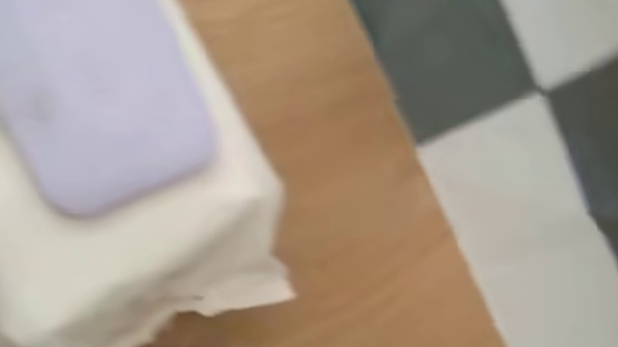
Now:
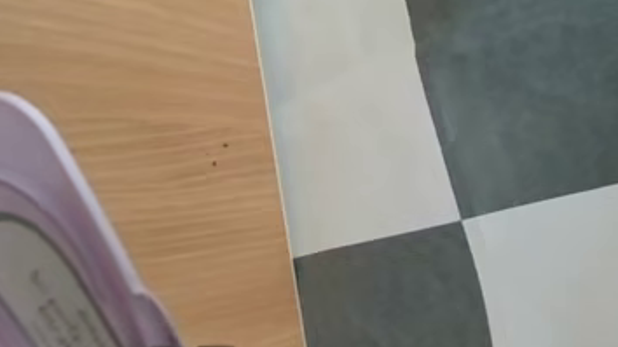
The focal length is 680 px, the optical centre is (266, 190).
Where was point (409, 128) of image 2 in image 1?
out of view
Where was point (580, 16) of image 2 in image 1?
out of view
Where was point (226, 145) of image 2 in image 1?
out of view
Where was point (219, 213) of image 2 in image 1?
out of view
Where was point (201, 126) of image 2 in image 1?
out of view
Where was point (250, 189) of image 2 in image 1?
out of view
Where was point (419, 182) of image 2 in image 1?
out of view
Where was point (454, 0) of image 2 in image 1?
out of view
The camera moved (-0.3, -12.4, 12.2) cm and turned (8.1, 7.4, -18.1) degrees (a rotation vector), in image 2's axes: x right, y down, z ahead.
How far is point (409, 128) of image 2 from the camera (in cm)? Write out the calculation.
Same point in image 1: out of view, so can't triangulate
Estimated depth ≈ 28.2 cm
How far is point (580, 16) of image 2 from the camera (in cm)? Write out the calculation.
Same point in image 1: out of view, so can't triangulate
Estimated depth ≈ 23.1 cm
